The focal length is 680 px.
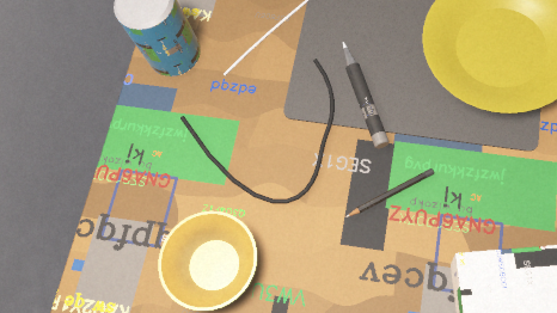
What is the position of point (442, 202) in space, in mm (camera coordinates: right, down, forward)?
(183, 52, 749)

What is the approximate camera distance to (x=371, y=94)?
0.791 m

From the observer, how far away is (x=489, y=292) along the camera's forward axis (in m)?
0.648

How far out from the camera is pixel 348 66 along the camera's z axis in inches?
31.59

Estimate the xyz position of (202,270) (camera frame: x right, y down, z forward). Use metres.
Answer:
(-0.080, 0.123, 0.761)

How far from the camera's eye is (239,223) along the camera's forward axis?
742 mm

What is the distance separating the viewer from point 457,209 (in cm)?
74.4

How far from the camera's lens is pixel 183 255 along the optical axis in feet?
2.509

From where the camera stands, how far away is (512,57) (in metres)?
0.787

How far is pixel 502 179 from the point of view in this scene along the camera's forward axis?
0.747 metres

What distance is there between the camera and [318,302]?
0.734 meters

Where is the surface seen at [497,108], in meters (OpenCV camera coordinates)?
(0.248, -0.054, 0.750)
